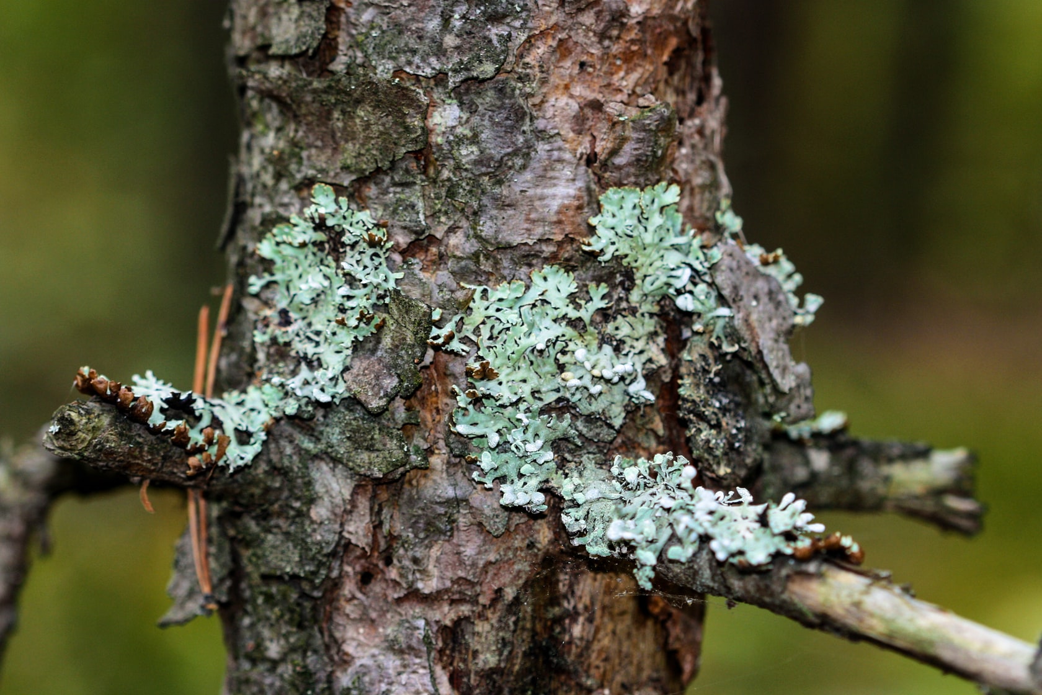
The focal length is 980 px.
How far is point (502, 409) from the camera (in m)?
0.125
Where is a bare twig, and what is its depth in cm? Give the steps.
Position in the image: (876, 477)
Edge pixels: (766, 463), (983, 506)
Size in the image = √((983 - 766)² + (506 - 463)²) = 221 px
Physical size ≈ 3.8 cm
Distance = focal length · physical size / size in the image = 980 · 3.8 / 221 = 16.9 cm
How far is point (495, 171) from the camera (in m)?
0.124
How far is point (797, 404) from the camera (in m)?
0.133
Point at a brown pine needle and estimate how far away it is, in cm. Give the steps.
Position in the image: (193, 492)
Edge pixels: (203, 304), (205, 607)
Size in the image = √((205 - 203)² + (607 - 304)²) = 303 px
Physical size ≈ 4.4 cm
Distance = focal length · physical size / size in the image = 980 · 4.4 / 303 = 14.2 cm
